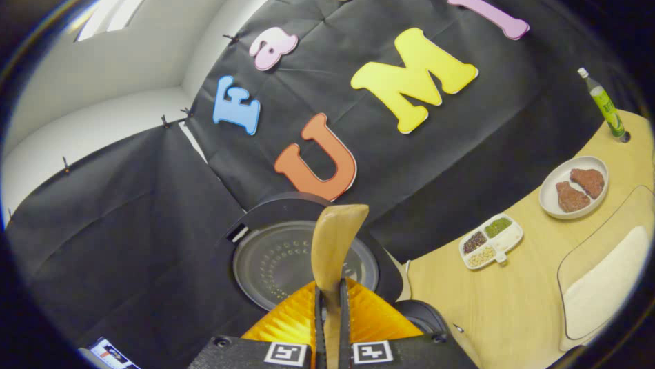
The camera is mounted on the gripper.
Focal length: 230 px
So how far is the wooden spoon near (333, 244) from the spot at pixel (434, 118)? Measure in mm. 665
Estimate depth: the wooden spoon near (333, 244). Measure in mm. 121
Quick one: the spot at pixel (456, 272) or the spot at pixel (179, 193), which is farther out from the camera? spot at pixel (179, 193)
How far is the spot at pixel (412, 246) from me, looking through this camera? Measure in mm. 759
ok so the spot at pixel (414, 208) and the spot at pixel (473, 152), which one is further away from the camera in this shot spot at pixel (414, 208)
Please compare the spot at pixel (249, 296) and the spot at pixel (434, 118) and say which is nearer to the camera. spot at pixel (249, 296)
